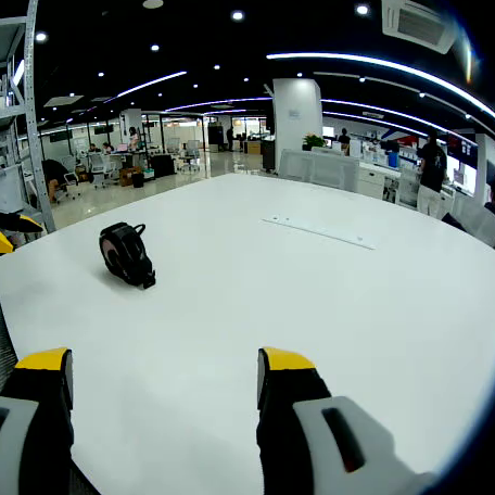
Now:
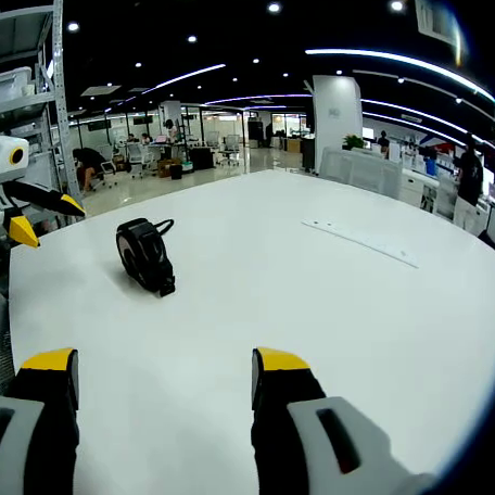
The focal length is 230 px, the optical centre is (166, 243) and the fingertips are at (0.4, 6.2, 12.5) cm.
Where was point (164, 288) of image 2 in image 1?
[146, 281]
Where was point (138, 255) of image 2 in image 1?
[122, 254]
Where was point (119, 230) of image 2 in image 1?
[103, 234]
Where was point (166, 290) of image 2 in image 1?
[148, 283]
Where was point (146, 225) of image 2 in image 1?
[126, 228]
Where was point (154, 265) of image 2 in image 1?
[137, 262]
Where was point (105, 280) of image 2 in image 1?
[90, 279]
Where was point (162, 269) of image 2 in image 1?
[143, 266]
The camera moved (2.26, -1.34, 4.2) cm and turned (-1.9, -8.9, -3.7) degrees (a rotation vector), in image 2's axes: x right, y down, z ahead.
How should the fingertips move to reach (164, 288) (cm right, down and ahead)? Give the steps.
Match in image 1: (146, 281)
Lens distortion: small
Without the rotation = (146, 281) rotated by (1.9, 8.9, 3.7) degrees = (180, 273)
Parallax in x = 180 - 164 = 16 px
Pixels from centre = 180 - 166 = 14 px
Depth = (focal length * move right - pixels from centre * move ahead) / parallax = (230 * 2.26 - 14 * 4.2) / 16 = (519.8 - 58.8) / 16 = 461 / 16 = 28.8 cm
Right of the camera = (x - centre x) * depth / focal length = (164 - 166) * 28.8 / 230 = -0.3 cm
Down from the camera = (y - centre y) * depth / focal length = (288 - 243) * 28.8 / 230 = 5.6 cm
From the fingertips = (right, down, depth) - fingertips = (-0.3, 5.6, 28.8) - (0.4, 6.2, 12.5) = (-0.7, -0.6, 16.3) cm
Between the fingers? no
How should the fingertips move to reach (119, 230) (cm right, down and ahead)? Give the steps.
Match in image 1: (103, 234)
Lens distortion: too large to triangulate
Depth by eye ≈ 31.0 cm
Right of the camera = (x - centre x) * depth / focal length = (119 - 166) * 31.0 / 230 = -6.3 cm
Down from the camera = (y - centre y) * depth / focal length = (230 - 243) * 31.0 / 230 = -1.8 cm
From the fingertips = (right, down, depth) - fingertips = (-6.3, -1.8, 31.0) - (0.4, 6.2, 12.5) = (-6.7, -8.0, 18.5) cm
Between the fingers? no
